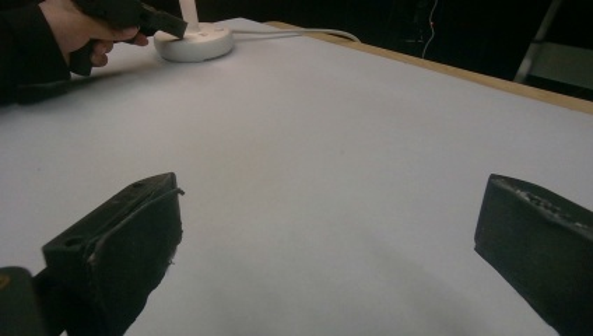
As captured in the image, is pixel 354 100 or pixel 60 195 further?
pixel 354 100

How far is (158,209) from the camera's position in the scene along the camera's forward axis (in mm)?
77

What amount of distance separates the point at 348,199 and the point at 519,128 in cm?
21.1

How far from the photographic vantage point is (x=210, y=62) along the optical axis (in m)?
0.443

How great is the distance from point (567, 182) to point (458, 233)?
0.119 metres

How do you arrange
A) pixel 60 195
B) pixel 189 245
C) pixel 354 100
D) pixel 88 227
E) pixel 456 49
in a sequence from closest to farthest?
pixel 88 227
pixel 189 245
pixel 60 195
pixel 354 100
pixel 456 49

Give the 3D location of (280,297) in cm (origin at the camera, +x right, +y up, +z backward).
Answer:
(-0.8, -6.9, -16.2)

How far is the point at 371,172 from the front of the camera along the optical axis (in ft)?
0.807

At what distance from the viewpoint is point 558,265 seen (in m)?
0.065

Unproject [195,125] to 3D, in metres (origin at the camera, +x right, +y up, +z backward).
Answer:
(-0.100, 0.042, -0.302)

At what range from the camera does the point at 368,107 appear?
334 mm

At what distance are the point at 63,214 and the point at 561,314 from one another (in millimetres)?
260

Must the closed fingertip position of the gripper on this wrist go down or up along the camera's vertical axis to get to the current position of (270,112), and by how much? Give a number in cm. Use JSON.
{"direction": "up", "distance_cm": 6.5}

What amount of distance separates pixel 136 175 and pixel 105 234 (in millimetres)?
202

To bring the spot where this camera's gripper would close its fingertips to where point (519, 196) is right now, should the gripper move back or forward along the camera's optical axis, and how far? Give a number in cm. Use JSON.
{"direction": "back", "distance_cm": 3.9}

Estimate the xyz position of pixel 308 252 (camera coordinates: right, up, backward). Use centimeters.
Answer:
(0.8, -5.2, -18.5)

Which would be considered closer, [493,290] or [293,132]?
[493,290]

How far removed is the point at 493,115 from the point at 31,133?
1.530 feet

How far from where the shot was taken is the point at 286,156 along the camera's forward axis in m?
0.263

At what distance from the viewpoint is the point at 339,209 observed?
213 mm

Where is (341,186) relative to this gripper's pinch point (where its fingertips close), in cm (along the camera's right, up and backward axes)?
(2.6, -0.8, -11.9)

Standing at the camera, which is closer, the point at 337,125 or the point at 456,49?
the point at 337,125

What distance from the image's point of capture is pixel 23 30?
30.4cm

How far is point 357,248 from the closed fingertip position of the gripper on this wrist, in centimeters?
9.2

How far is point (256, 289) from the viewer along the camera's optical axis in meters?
0.166

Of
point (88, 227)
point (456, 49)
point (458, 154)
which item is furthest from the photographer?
point (456, 49)

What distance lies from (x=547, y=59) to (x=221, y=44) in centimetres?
157.4
